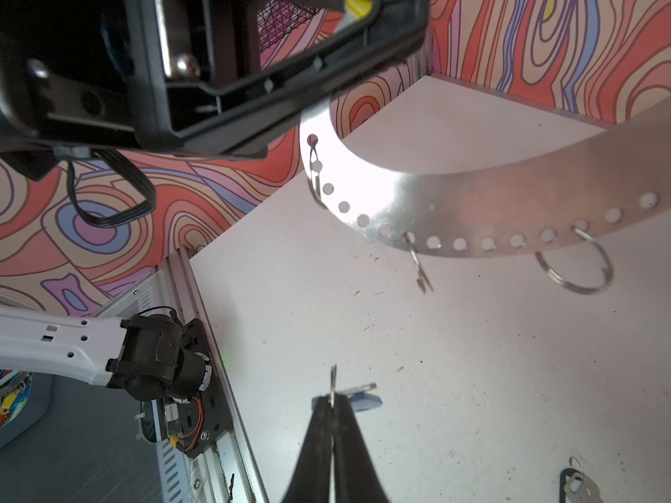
**Question:** Which one is closer up, the spot at pixel <30, 278> or the spot at pixel <362, 61>? Return JSON.
**Answer:** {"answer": "spot at pixel <362, 61>"}

**Question:** Which is nearest the camera out of the spot at pixel <264, 406> and the spot at pixel <414, 121>? Return JSON.
**Answer:** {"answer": "spot at pixel <264, 406>"}

**Question:** Distance of the spot at pixel <26, 458> from the lens, in cm? Return JSON.
**Answer:** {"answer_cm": 46.2}

**Question:** Any idea how far the spot at pixel <30, 278> is from the spot at pixel <26, 458>, in cm? Return JSON.
**Answer:** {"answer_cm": 28.9}

